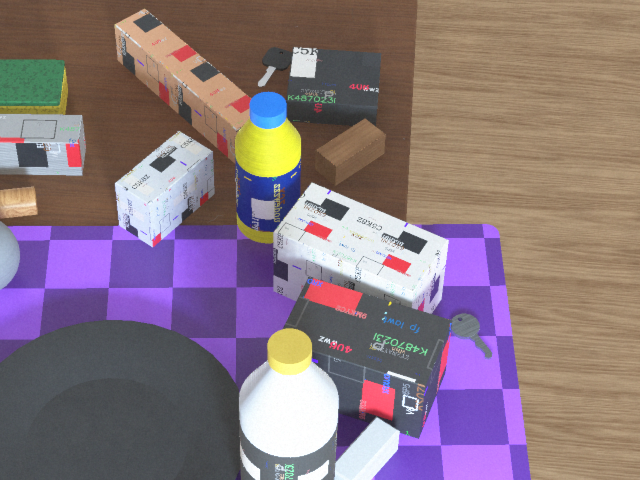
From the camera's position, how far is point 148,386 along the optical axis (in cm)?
132.2

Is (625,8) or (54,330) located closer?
(54,330)

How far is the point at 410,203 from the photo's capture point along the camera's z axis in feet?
8.436

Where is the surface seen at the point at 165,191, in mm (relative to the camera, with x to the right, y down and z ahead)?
(-130, -41, 1392)

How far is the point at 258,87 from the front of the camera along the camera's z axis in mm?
1558

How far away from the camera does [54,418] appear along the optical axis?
4.265 ft

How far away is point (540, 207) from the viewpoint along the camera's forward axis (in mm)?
2572

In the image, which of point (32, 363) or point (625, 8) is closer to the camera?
point (32, 363)

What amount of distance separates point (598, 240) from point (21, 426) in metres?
1.411

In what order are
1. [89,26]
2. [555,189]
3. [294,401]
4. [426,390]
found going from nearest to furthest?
[294,401] → [426,390] → [89,26] → [555,189]

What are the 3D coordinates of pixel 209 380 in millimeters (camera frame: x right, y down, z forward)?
(-88, 112, 1313)

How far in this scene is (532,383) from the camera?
7.708ft

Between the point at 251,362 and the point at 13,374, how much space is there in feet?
0.627

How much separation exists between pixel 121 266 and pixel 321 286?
19.9 cm

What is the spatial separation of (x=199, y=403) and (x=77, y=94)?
38.3 centimetres

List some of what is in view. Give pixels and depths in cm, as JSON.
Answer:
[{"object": "box", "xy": [333, 86], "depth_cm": 152.2}, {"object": "key", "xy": [469, 332], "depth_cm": 136.6}]

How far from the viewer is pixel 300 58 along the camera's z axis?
5.070ft

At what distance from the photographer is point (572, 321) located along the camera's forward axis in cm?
242.5
